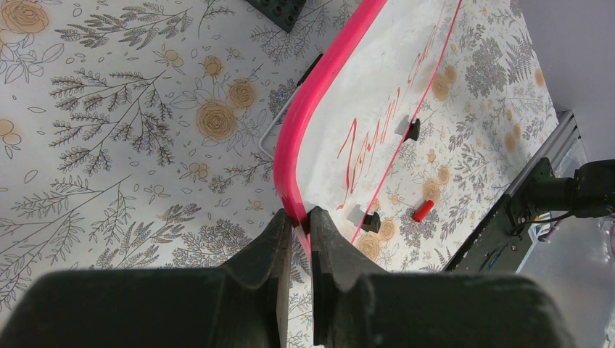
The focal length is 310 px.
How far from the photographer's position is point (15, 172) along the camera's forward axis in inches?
8.94

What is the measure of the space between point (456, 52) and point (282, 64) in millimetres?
345

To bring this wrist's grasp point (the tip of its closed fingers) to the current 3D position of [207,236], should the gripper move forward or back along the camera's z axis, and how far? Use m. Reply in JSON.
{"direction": "forward", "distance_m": 0.145}

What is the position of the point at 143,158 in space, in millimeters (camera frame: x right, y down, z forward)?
(-145, -17, 271)

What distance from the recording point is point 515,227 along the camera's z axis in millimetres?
573

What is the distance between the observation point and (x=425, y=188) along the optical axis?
46.0 centimetres

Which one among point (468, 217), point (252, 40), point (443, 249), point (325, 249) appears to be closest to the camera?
point (325, 249)

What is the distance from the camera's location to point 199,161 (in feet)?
0.970

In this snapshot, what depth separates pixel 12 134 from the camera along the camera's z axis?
22.8cm

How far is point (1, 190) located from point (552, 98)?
102.7cm

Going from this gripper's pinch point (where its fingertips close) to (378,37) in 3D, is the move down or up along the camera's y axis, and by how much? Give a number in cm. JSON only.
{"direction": "up", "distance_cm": 8.0}

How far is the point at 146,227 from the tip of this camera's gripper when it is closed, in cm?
18.4

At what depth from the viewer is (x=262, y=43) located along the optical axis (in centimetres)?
34.0

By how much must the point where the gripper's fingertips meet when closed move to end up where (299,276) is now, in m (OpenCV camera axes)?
(-0.009, 0.090, 0.192)

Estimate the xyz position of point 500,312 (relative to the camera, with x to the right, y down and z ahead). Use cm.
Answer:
(1.9, 1.4, 3.1)

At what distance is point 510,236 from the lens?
1.863 feet

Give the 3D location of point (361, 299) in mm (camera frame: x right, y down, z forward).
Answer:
(6, 14, 37)

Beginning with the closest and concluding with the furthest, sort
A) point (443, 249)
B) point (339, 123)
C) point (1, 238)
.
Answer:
point (339, 123) → point (1, 238) → point (443, 249)

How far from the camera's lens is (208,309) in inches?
1.35

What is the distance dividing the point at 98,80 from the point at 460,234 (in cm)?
51.3

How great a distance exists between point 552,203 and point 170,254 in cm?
64.7

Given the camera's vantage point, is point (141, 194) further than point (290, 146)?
Yes

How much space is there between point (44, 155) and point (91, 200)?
4.7cm

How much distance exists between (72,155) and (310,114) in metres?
0.239

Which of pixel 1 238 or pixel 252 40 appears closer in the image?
pixel 1 238

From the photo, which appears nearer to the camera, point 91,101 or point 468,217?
point 91,101

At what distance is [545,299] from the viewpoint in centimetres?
3.2
